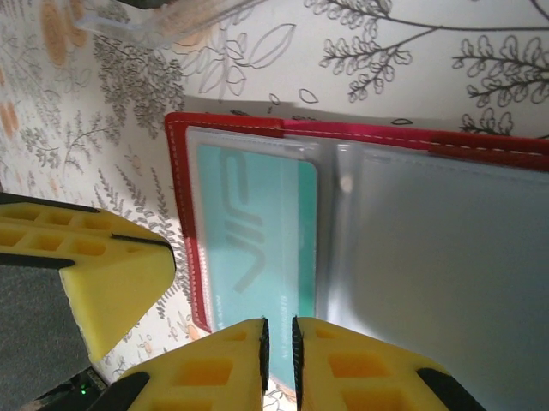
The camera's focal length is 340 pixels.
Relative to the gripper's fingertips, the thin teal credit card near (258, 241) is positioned 0.7 cm left, 1.3 cm up and 2.8 cm forward.
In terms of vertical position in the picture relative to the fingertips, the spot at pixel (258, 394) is further down.
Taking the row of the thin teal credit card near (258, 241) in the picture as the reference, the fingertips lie below it.
